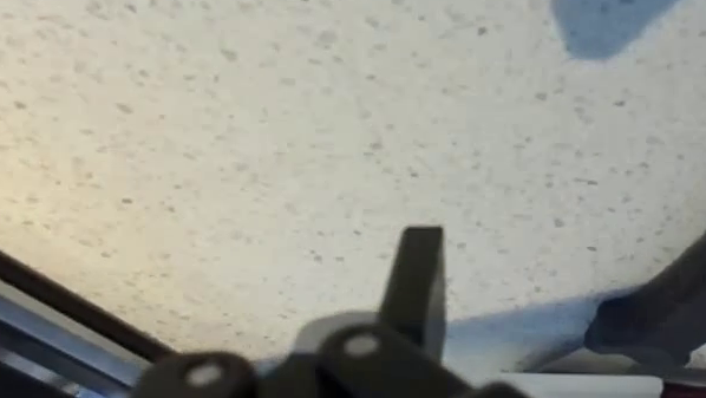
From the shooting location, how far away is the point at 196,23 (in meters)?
0.19

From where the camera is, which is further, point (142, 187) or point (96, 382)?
point (96, 382)

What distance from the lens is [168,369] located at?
0.12 m

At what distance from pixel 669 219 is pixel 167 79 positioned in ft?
0.44

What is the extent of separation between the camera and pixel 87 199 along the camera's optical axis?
0.26 meters

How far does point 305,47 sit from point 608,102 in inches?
2.74

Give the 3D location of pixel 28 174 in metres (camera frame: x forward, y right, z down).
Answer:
(0.253, -0.085, -0.007)

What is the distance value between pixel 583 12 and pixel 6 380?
216 mm

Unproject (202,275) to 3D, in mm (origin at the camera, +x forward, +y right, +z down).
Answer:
(288, -46, 24)

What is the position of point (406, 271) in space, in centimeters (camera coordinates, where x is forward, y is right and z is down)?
(13.9, 0.9, 1.1)

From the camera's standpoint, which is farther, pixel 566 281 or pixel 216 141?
pixel 566 281

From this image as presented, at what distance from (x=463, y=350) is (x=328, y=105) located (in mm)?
131

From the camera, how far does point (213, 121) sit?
0.728 feet

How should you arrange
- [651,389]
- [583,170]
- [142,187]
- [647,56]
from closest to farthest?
[647,56], [583,170], [142,187], [651,389]

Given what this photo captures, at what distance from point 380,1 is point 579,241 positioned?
0.10 m

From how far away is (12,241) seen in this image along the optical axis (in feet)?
0.94

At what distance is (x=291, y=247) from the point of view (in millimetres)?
267

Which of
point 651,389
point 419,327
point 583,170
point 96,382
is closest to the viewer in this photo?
point 419,327

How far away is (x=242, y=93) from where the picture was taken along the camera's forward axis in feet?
0.69

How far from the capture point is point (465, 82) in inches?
7.67

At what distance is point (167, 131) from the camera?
228 mm

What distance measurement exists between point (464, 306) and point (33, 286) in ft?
0.46

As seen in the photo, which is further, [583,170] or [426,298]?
[583,170]
